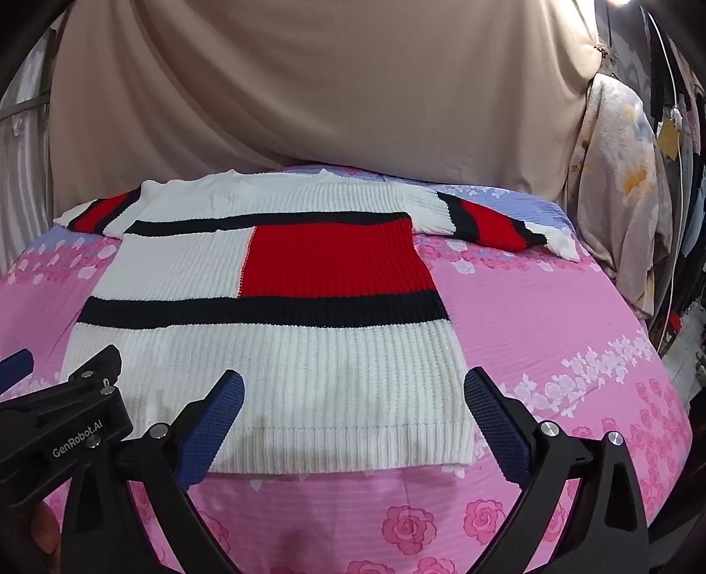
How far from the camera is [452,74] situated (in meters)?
0.415

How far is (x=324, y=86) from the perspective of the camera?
42.7 cm

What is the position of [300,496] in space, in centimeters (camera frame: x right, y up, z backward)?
(-3.5, -13.2, -14.5)

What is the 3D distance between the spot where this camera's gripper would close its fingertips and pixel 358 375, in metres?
0.099

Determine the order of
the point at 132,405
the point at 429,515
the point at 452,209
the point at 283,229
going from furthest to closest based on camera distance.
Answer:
the point at 452,209 → the point at 283,229 → the point at 132,405 → the point at 429,515

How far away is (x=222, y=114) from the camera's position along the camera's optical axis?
0.462m

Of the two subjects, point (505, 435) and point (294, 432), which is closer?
point (505, 435)

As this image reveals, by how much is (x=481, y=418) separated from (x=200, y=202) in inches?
20.42

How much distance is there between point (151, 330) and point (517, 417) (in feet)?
0.998

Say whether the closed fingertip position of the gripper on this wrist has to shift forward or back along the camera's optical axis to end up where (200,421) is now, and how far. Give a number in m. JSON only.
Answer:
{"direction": "back", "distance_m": 0.057}

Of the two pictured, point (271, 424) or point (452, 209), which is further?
point (452, 209)

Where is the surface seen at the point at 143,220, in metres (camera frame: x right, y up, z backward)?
(-0.375, 0.136, -0.370)

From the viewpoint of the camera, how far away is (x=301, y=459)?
164 millimetres

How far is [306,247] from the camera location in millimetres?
356

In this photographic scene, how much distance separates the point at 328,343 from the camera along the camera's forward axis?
246 mm

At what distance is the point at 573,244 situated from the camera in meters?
0.450

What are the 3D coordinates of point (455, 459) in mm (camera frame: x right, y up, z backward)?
(76, -121, -168)

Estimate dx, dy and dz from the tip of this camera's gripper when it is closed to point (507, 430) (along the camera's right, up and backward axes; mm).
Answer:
(49, -7, 58)

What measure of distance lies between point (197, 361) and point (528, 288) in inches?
16.64

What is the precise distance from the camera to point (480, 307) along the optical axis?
0.299 m

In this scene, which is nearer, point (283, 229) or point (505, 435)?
point (505, 435)

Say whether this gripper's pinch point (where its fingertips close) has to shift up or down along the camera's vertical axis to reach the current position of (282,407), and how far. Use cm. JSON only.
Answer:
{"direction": "down", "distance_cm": 4.8}

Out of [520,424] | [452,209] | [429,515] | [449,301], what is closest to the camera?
[520,424]

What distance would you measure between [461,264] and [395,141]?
13.28 inches

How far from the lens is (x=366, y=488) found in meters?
0.154

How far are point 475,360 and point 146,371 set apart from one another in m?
0.311

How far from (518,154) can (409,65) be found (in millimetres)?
331
